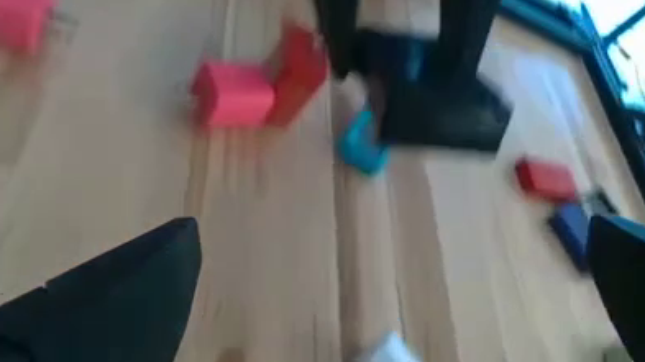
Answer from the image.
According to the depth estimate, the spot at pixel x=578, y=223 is 18.4 inches from the camera.
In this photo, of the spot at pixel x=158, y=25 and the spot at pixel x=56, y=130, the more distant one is the spot at pixel x=158, y=25.
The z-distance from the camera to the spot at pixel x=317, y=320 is 12.2 inches.
